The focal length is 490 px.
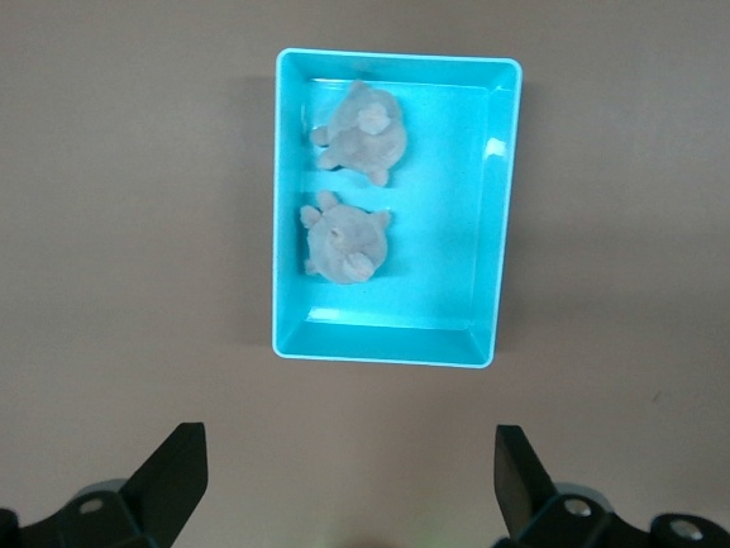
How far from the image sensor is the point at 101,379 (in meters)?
0.67

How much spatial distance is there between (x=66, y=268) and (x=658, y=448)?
2.694ft

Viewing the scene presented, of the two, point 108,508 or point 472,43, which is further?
point 472,43

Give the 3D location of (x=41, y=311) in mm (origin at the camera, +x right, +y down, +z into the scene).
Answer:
(-423, 49, 650)

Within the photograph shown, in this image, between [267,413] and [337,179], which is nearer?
[337,179]

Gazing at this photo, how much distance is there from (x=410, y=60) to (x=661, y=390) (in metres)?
0.53

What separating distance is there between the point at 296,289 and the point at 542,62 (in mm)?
397

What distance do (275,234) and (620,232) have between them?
42.0 cm

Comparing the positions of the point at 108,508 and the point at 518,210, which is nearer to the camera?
the point at 108,508

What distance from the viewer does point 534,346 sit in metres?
0.63

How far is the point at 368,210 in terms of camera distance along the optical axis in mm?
606

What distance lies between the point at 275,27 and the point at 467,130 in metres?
0.26

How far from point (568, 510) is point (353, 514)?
0.66 metres

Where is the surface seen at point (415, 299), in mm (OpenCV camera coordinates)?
(65, 32, 626)

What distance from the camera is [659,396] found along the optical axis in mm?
638

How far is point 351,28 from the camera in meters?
0.56

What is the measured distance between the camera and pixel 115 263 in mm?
633

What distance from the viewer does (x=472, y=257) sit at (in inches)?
24.07

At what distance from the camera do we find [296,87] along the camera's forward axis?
545mm

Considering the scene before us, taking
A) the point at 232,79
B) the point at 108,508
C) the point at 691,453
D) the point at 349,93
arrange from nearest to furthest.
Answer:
the point at 108,508 < the point at 349,93 < the point at 232,79 < the point at 691,453

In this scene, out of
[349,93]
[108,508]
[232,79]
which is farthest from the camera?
[232,79]

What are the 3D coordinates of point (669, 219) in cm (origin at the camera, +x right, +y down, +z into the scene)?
(37.8, -6.8, 59.2)

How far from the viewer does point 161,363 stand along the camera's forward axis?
0.66 metres
